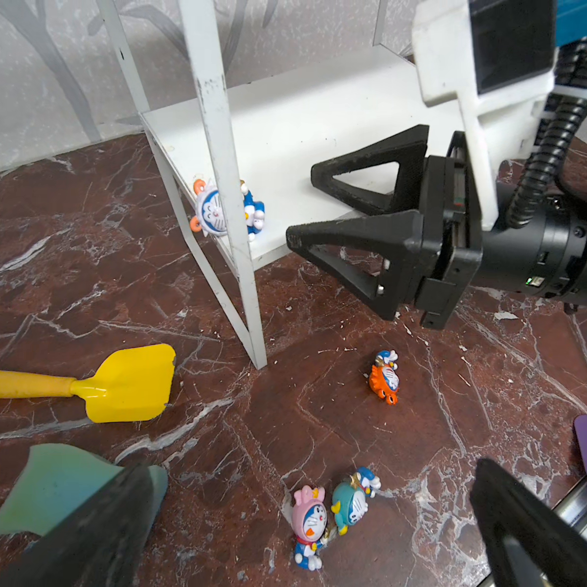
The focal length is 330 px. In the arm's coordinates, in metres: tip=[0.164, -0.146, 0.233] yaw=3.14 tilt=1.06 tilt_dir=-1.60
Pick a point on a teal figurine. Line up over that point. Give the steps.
Teal figurine: at (349, 500)
Going straight down, the gripper lands at: (297, 515)
Error right in the picture ≈ 0.042 m
Error up in the picture ≈ 0.008 m
Picture right, in the arm's axes = (cos(yaw), sin(yaw)) = (cos(3.14), sin(3.14)) = (-1.000, 0.002)
Picture up, in the arm's axes = (-sin(yaw), cos(yaw)) = (-0.002, -1.000)
Move = error right * picture right + error up * picture up = 0.042 * (-1.000, 0.002) + 0.008 * (-0.002, -1.000) = (-0.042, -0.008) m
New position = tip + move = (0.164, -0.146) + (-0.042, -0.008) = (0.122, -0.154) m
Distance to move = sqrt((-0.042)^2 + (-0.008)^2) = 0.043 m
Lined up before the move (within 0.02 m)? 0.043 >= 0.02, so no
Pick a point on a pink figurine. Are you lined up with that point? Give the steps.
Pink figurine: at (309, 524)
Going straight down, the gripper lands at: (297, 515)
Error right in the picture ≈ 0.009 m
Error up in the picture ≈ -0.006 m
Picture right, in the arm's axes = (cos(yaw), sin(yaw)) = (cos(3.14), sin(3.14)) = (-1.000, 0.002)
Picture up, in the arm's axes = (-sin(yaw), cos(yaw)) = (-0.002, -1.000)
Move = error right * picture right + error up * picture up = 0.009 * (-1.000, 0.002) + (-0.006) * (-0.002, -1.000) = (-0.009, 0.006) m
New position = tip + move = (0.164, -0.146) + (-0.009, 0.006) = (0.155, -0.140) m
Distance to move = sqrt((-0.009)^2 + 0.006^2) = 0.011 m
Lined up (within 0.02 m)? 0.011 < 0.02, so yes
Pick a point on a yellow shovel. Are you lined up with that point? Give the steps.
Yellow shovel: at (73, 387)
Going straight down, the gripper lands at: (297, 515)
Error right in the picture ≈ -0.221 m
Error up in the picture ≈ 0.102 m
Picture right, in the arm's axes = (cos(yaw), sin(yaw)) = (cos(3.14), sin(3.14)) = (-1.000, 0.002)
Picture up, in the arm's axes = (-sin(yaw), cos(yaw)) = (-0.002, -1.000)
Move = error right * picture right + error up * picture up = -0.221 * (-1.000, 0.002) + 0.102 * (-0.002, -1.000) = (0.221, -0.102) m
New position = tip + move = (0.164, -0.146) + (0.221, -0.102) = (0.385, -0.248) m
Distance to move = sqrt(0.221^2 + (-0.102)^2) = 0.243 m
Lined up (within 0.02 m)? 0.243 >= 0.02, so no
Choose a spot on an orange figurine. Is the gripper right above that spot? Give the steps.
Orange figurine: at (385, 378)
Going straight down, the gripper lands at: (297, 515)
Error right in the picture ≈ 0.085 m
Error up in the picture ≈ 0.104 m
Picture right, in the arm's axes = (cos(yaw), sin(yaw)) = (cos(3.14), sin(3.14)) = (-1.000, 0.002)
Picture up, in the arm's axes = (-sin(yaw), cos(yaw)) = (-0.002, -1.000)
Move = error right * picture right + error up * picture up = 0.085 * (-1.000, 0.002) + 0.104 * (-0.002, -1.000) = (-0.085, -0.104) m
New position = tip + move = (0.164, -0.146) + (-0.085, -0.104) = (0.079, -0.250) m
Distance to move = sqrt((-0.085)^2 + (-0.104)^2) = 0.134 m
Lined up (within 0.02 m)? 0.134 >= 0.02, so no
